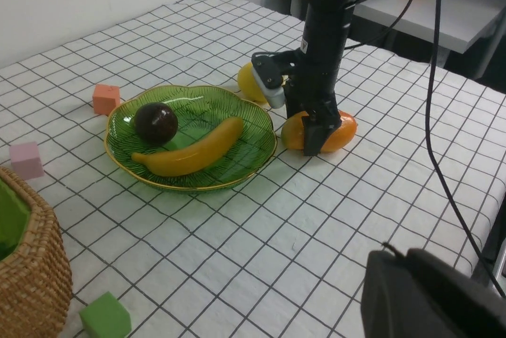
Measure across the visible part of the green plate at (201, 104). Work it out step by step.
Real size ≈ 25.1 cm
Edges: (105, 137), (276, 141)
Size in the image = √((276 − 105)² + (141 − 137)²) = 171 px
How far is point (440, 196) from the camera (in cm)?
62.9
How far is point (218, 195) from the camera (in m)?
0.595
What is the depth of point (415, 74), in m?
0.922
